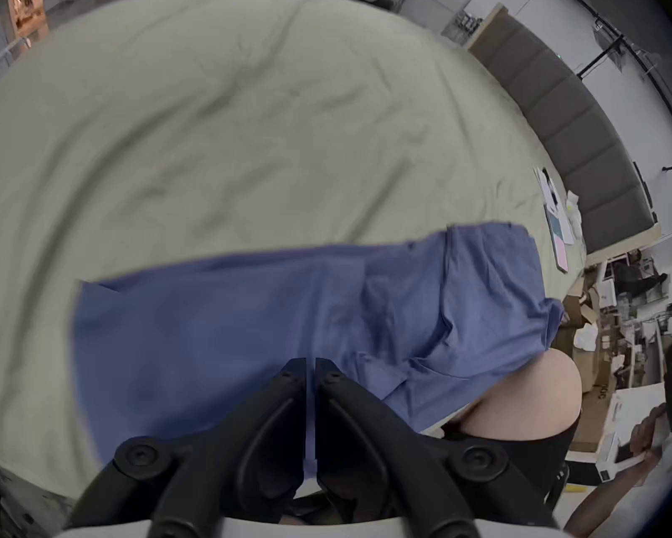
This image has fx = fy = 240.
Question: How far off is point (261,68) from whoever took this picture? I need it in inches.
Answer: 8.2 inches or so.

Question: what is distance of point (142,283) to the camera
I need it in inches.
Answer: Approximately 4.7 inches.

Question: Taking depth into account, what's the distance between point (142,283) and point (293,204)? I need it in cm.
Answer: About 12.4 centimeters.

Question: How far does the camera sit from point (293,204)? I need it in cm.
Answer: Roughly 17.7 centimeters.

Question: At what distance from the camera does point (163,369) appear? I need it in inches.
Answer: I'd say 4.2 inches.

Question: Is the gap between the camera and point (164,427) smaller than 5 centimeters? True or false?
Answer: False.

